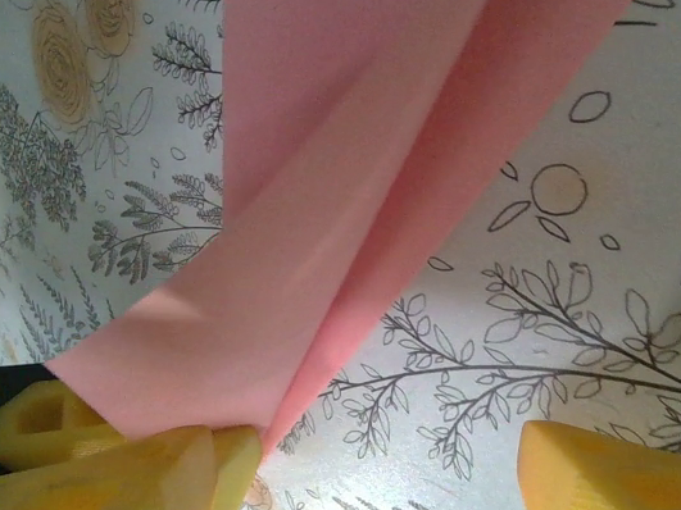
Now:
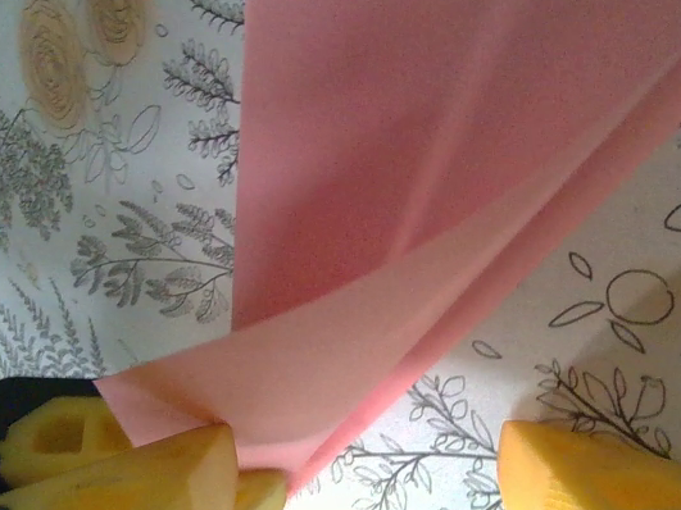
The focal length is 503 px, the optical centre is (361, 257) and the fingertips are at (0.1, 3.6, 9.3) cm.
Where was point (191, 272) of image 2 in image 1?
[189, 237]
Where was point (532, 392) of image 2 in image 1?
[482, 297]
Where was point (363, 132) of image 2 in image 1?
[316, 80]
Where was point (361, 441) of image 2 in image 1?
[344, 374]
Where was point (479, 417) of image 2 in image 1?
[440, 330]
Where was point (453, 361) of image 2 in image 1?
[414, 282]
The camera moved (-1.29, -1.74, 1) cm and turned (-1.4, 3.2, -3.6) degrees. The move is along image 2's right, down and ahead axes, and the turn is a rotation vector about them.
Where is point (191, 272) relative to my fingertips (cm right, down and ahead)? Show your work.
Match in image 1: (189, 237)
Lens distortion: small
With the camera's turn undone = (189, 237) rotated by (1.4, -3.2, 3.6) degrees = (159, 212)
Parallax in y = 212 - 272 = -60 px
Pixels from centre = 212 - 257 = -45 px
Depth = (focal length * move down - pixels from centre * move ahead) / parallax = (503 * (-1.74) - (-45) * 1) / (-60) = (-875.22 - (-45)) / (-60) = -830.22 / (-60) = 13.8 cm
Right of the camera = (x - centre x) * depth / focal length = (191 - 361) * 13.8 / 503 = -4.7 cm
Down from the camera = (y - centre y) * depth / focal length = (272 - 257) * 13.8 / 503 = 0.4 cm
From the fingertips = (right, down, depth) - fingertips = (-4.7, 0.4, 13.8) - (0.1, 3.6, 9.3) = (-4.8, -3.2, 4.5) cm
Between the fingers? no
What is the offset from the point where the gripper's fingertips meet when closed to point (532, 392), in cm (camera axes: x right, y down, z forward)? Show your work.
Match in image 1: (482, 297)
Lens distortion: small
With the camera's turn undone = (482, 297) rotated by (1.4, -3.2, 3.6) degrees = (450, 291)
Parallax in y = 291 - 392 = -101 px
Pixels from centre = 291 - 257 = 34 px
Depth = (focal length * move down - pixels from centre * move ahead) / parallax = (503 * (-1.74) - 34 * 1) / (-101) = (-875.22 - 34) / (-101) = -909.22 / (-101) = 9.0 cm
Right of the camera = (x - centre x) * depth / focal length = (532 - 361) * 9.0 / 503 = 3.1 cm
Down from the camera = (y - centre y) * depth / focal length = (392 - 257) * 9.0 / 503 = 2.4 cm
From the fingertips = (right, down, depth) - fingertips = (3.1, 2.4, 9.0) - (0.1, 3.6, 9.3) = (3.0, -1.2, -0.3) cm
Between the fingers? maybe
